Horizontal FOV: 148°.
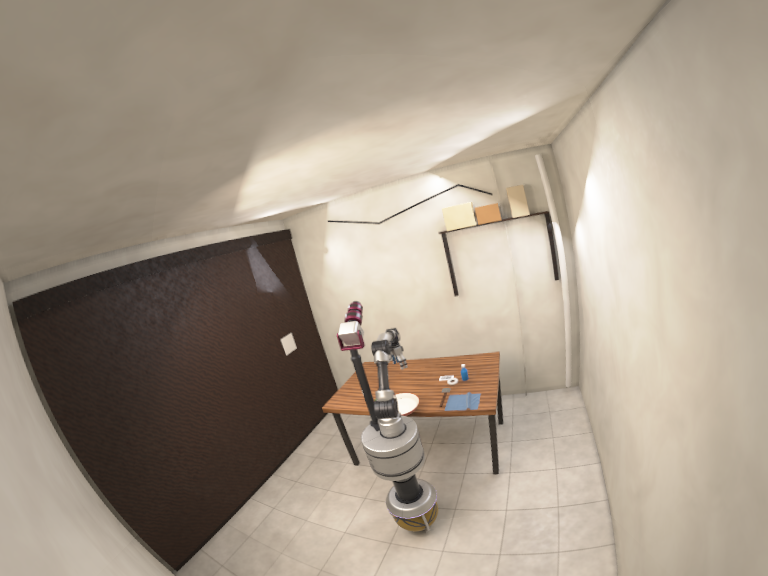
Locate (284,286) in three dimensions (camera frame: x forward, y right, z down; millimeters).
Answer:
(3394, -1178, -18)

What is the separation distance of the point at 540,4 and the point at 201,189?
1.641 m

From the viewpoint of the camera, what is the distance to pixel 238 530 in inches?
72.16

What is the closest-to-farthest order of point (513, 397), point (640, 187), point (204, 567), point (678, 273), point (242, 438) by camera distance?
point (678, 273), point (640, 187), point (204, 567), point (242, 438), point (513, 397)

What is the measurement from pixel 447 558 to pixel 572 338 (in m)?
2.396

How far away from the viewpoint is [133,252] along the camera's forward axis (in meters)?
1.797

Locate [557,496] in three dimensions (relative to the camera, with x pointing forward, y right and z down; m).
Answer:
(1.586, 1.307, 1.570)

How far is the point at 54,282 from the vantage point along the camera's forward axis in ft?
3.749

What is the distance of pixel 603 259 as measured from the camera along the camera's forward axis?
161.4cm

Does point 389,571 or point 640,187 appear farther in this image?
point 389,571

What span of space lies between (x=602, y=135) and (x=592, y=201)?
0.590m

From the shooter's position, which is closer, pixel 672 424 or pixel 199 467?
pixel 672 424

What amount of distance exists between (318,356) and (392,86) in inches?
134.70

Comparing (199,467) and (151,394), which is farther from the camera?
(199,467)

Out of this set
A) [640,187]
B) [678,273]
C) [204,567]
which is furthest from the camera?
[204,567]

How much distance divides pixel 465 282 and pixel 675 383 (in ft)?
7.545

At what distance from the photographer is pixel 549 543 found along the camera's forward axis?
48.52 inches

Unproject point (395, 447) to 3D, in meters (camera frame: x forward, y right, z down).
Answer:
(1.455, 0.062, 0.864)

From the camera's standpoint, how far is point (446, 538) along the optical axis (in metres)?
1.570

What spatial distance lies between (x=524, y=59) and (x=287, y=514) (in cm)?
339.5

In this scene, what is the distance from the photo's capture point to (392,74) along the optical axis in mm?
776

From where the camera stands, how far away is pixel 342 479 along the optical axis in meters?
2.441

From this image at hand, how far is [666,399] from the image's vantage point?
799 mm
